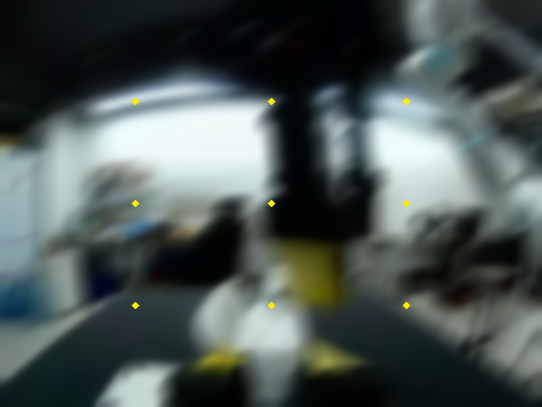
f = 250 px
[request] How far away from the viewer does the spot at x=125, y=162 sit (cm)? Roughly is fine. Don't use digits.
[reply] three hundred four centimetres
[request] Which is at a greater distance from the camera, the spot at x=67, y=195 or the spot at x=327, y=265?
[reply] the spot at x=67, y=195
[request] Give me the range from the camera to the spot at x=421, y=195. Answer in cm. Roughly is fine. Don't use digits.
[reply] three hundred twenty centimetres
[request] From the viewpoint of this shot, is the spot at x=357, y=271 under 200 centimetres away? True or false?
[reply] false
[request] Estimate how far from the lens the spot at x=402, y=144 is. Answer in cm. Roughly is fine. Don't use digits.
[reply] three hundred twenty-eight centimetres
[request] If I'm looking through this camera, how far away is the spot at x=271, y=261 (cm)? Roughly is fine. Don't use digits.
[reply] three hundred eight centimetres
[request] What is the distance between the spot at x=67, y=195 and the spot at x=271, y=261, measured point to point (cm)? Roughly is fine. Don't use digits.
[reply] three hundred sixteen centimetres
